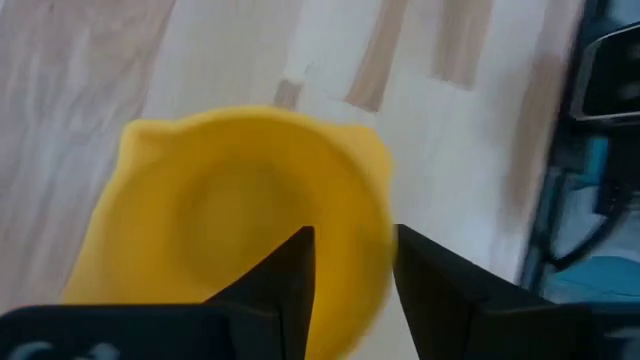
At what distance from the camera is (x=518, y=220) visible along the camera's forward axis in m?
0.162

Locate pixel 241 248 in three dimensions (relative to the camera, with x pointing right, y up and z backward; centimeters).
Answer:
(-3.0, -2.4, -11.8)

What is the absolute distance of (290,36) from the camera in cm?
12.8

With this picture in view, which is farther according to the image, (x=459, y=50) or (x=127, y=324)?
(x=459, y=50)

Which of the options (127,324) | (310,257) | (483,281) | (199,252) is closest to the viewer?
(127,324)

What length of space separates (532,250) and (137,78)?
0.194 metres

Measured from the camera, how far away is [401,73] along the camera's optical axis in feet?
0.465

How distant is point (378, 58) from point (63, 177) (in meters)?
0.126

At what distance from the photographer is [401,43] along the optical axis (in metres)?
0.141

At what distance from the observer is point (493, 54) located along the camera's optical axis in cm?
15.5

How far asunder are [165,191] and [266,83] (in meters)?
0.055

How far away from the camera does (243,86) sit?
123 mm

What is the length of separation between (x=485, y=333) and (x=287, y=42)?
0.383 ft

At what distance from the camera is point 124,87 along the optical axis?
0.366ft

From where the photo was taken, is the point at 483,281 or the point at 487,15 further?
the point at 487,15

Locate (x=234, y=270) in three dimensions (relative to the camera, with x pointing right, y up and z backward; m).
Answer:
(-0.033, -0.032, -0.119)

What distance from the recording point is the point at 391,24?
0.459 feet
